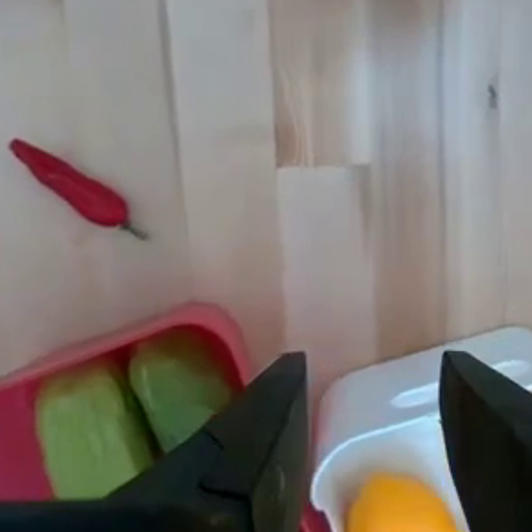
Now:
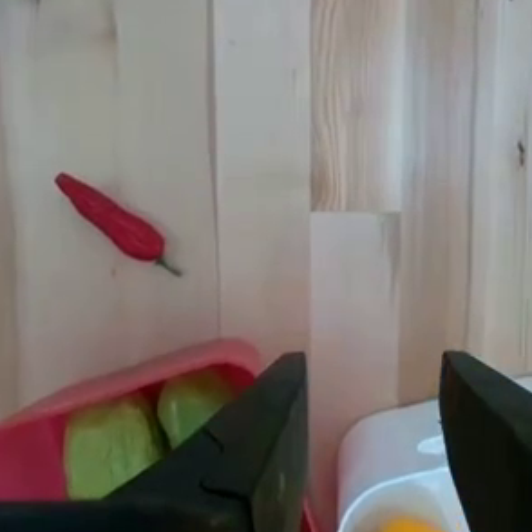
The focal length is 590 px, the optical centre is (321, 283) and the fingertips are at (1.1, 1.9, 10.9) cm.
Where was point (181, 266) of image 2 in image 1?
[147, 229]
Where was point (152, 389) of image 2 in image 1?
[121, 354]
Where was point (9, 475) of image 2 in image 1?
out of view
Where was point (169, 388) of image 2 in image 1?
[137, 352]
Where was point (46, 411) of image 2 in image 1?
[15, 380]
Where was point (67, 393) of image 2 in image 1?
[39, 362]
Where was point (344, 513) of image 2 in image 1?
[321, 463]
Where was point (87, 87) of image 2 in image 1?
[37, 48]
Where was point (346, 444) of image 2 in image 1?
[325, 400]
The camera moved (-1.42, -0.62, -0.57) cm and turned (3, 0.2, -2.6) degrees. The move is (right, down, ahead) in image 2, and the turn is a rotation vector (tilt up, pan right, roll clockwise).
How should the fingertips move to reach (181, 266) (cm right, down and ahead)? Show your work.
Match in image 1: (147, 229)
Lens distortion: small
Without the rotation = (147, 229) rotated by (-3, -0.2, 2.6) degrees = (147, 252)
Parallax in x = 147 - 181 = -34 px
Pixels from centre = 147 - 321 = -174 px
Depth = (focal length * move right - pixels from centre * move ahead) / parallax = (590 * (-1.42) - (-174) * (-0.57)) / (-34) = (-837.8 - 99.18) / (-34) = -936.98 / (-34) = 27.6 cm
Right of the camera = (x - centre x) * depth / focal length = (181 - 321) * 27.6 / 590 = -6.5 cm
Down from the camera = (y - centre y) * depth / focal length = (266 - 283) * 27.6 / 590 = -0.8 cm
From the fingertips = (right, down, depth) - fingertips = (-6.5, -0.8, 27.6) - (1.1, 1.9, 10.9) = (-7.6, -2.7, 16.7) cm
Between the fingers? no
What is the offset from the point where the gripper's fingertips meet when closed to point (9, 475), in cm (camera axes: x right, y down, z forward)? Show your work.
Match in image 1: out of view, so can't triangulate
Estimated depth ~ 24.0 cm
Right of the camera = (x - centre x) * depth / focal length = (9 - 321) * 24.0 / 590 = -12.7 cm
Down from the camera = (y - centre y) * depth / focal length = (475 - 283) * 24.0 / 590 = 7.8 cm
From the fingertips = (right, down, depth) - fingertips = (-12.7, 7.8, 24.0) - (1.1, 1.9, 10.9) = (-13.8, 5.9, 13.1) cm
Between the fingers? no
